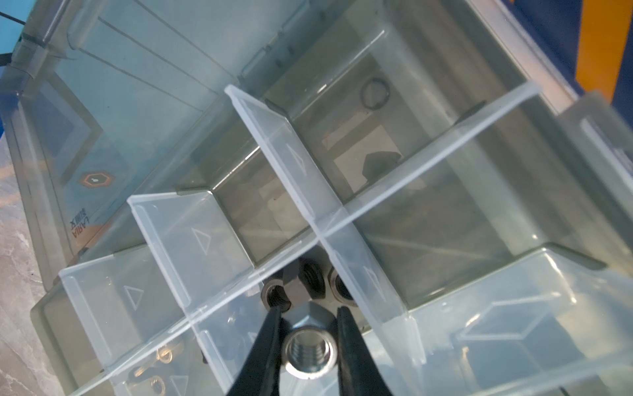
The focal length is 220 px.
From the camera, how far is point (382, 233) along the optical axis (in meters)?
0.126

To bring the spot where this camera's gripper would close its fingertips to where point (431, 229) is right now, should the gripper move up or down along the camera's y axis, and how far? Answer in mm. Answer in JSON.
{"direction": "up", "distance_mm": 32}

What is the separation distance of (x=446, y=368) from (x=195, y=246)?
0.407ft

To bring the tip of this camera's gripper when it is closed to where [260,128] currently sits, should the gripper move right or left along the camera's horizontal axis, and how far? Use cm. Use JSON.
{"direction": "left", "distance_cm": 1.8}

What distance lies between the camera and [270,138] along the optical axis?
3.42 inches

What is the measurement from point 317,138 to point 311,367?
0.103 m

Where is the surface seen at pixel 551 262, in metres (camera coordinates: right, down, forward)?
(0.101, 0.028, 0.093)

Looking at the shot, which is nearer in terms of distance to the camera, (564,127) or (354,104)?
(564,127)

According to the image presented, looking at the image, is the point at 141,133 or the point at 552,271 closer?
the point at 552,271

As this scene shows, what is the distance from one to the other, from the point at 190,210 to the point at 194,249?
0.024 metres

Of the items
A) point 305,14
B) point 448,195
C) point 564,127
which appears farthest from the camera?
point 448,195

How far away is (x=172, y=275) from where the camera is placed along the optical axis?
10.3cm

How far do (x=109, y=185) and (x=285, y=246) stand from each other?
165mm

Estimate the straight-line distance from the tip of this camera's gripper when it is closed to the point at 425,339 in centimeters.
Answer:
5.3

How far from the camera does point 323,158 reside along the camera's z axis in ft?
0.431

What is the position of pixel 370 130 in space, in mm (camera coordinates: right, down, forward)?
(34, -32, 123)

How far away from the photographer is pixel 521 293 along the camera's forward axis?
89 millimetres

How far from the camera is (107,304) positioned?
136 millimetres

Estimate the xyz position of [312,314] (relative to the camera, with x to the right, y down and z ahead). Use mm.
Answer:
(1, 41, 80)

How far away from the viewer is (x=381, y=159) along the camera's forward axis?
0.122 m

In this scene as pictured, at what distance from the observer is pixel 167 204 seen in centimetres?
12.2

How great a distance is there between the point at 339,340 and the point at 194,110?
0.160 meters

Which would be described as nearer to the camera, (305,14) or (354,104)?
(305,14)

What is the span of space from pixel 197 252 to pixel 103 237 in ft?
0.210

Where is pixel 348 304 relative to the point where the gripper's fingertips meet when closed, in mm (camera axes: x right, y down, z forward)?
(25, 13, 40)

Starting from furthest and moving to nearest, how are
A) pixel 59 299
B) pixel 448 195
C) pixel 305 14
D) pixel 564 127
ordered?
pixel 59 299 > pixel 448 195 > pixel 305 14 > pixel 564 127

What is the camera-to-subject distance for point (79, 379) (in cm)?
15.7
